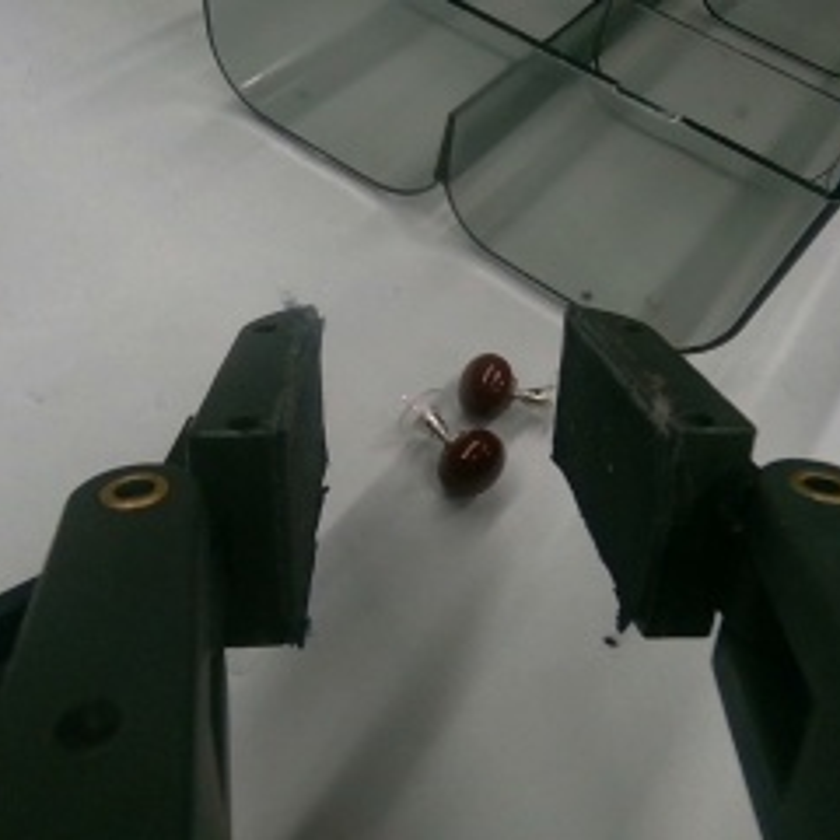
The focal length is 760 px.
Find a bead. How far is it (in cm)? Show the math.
Pixel: (470, 463)
Edge pixels: (439, 479), (502, 447)
Apparent size = sqrt((502 - 439)^2 + (479 - 447)^2) = 71 px
Physical size: about 1.1 cm
Distance from the camera = focal length * physical size / apparent size = 760 * 1.1 / 71 = 11.8 cm
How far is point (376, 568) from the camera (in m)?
0.115
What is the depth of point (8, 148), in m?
0.152
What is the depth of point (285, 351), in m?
0.079
